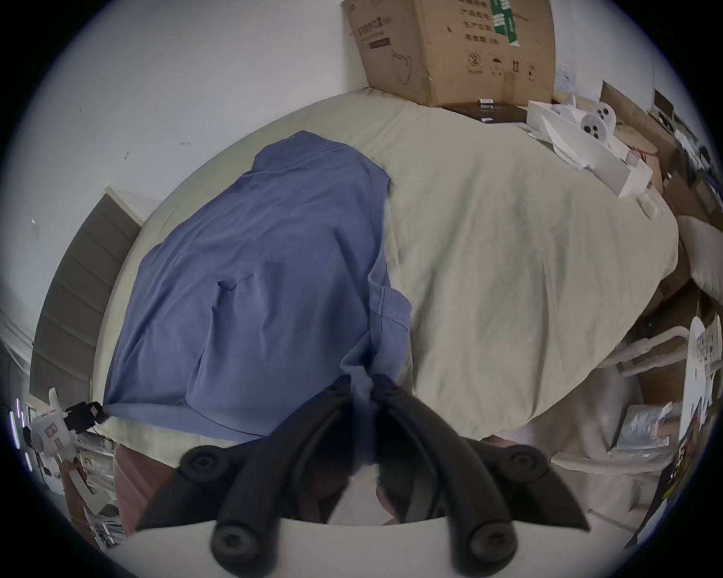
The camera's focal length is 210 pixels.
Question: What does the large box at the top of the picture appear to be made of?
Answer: Brown cardboard

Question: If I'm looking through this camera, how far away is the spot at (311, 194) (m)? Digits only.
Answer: 0.279

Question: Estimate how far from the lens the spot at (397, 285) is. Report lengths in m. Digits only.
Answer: 0.181

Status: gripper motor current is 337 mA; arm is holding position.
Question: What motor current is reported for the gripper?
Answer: The reported gripper motor current is 337 mA.

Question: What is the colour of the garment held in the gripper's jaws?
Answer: Muted blue

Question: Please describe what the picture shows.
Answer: A black gripper grasps the edge of a blue garment spread out on a surface covered with pale cloth, with a cardboard box and assorted clutter in the background.

